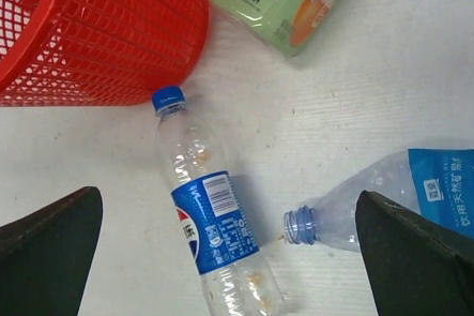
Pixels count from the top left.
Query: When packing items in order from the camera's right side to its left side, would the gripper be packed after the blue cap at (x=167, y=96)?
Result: No.
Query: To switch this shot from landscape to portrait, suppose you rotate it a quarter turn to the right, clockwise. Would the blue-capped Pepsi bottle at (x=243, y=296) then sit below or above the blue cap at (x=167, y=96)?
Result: Below.
